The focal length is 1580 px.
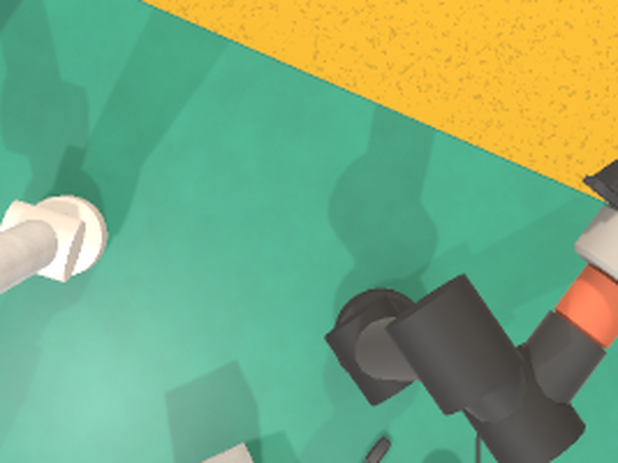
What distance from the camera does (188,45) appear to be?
145.1cm

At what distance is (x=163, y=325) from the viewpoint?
1465 millimetres

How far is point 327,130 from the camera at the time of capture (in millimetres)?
1448

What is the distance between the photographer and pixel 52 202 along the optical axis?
1430mm

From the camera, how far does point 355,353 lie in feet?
4.305

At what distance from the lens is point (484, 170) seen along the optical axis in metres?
1.441

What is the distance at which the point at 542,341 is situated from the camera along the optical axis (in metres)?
1.080

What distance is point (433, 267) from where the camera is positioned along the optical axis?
4.751ft
